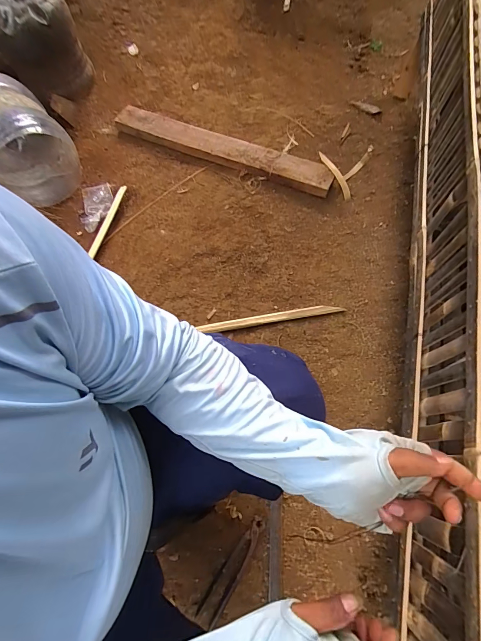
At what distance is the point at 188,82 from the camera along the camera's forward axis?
125.3cm

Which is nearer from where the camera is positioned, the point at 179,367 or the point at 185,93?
the point at 179,367

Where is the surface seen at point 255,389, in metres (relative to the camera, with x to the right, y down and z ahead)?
(0.016, 0.074, 0.345)

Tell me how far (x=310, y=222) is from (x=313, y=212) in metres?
0.036

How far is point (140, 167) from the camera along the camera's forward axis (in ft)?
3.713

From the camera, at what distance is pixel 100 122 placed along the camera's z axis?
1241mm

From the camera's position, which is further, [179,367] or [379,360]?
[379,360]

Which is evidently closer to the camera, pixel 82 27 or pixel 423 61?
pixel 423 61

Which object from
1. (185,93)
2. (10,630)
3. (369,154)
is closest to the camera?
(10,630)

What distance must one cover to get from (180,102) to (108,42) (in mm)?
601

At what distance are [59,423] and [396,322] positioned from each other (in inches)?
31.92

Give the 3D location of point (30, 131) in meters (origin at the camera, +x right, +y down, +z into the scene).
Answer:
(-0.595, -0.536, 0.954)

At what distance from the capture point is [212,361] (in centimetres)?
34.1

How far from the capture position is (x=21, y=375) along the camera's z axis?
0.173 m

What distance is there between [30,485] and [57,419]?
3.6 centimetres

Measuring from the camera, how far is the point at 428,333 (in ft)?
1.824

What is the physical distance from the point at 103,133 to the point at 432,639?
1.521 meters

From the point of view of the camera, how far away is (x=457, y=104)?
622 millimetres

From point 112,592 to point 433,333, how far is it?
1.760ft

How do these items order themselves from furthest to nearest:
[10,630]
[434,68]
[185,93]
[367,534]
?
1. [185,93]
2. [434,68]
3. [367,534]
4. [10,630]

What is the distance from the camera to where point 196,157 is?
42.70 inches

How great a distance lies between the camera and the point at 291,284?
889mm

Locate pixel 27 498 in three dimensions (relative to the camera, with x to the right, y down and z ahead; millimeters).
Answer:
(-117, 98, 180)
